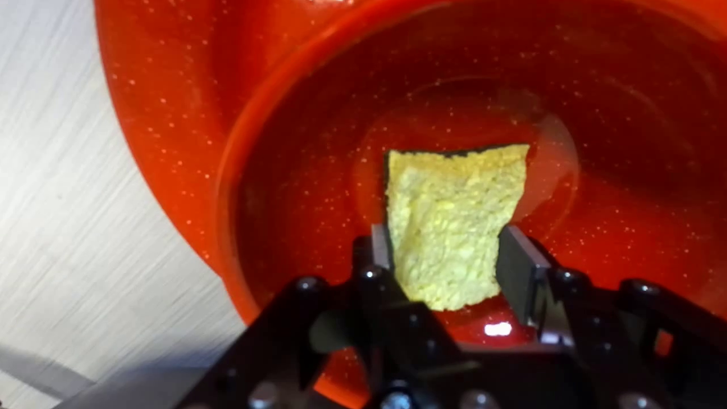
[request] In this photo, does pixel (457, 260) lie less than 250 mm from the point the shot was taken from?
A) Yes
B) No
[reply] A
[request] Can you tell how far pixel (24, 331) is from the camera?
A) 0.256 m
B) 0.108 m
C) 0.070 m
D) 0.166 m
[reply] A
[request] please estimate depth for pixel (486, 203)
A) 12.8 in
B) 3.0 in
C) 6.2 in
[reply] C
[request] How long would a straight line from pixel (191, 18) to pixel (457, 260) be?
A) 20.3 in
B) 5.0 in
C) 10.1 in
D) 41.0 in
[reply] B
